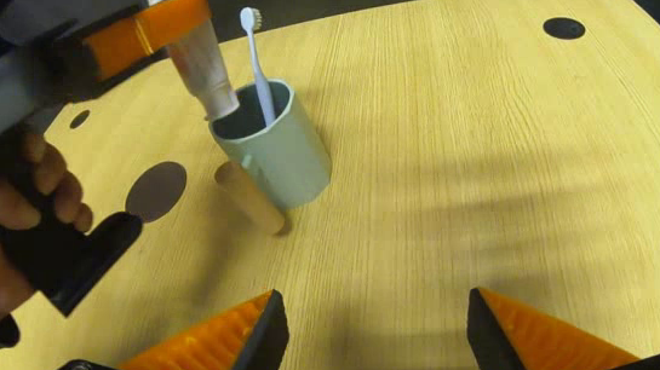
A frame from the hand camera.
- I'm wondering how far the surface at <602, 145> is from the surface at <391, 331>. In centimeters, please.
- Approximately 25.1 centimeters.
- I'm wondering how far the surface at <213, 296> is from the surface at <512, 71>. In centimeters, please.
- Approximately 39.8 centimeters.
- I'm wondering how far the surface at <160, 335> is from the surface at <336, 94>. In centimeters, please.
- Approximately 35.1 centimeters.
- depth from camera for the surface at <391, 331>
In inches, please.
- 10.2 inches or so.
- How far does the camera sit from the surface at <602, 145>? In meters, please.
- Depth: 0.280 meters.
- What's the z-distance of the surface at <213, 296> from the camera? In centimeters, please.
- Maybe 32.6 centimeters.
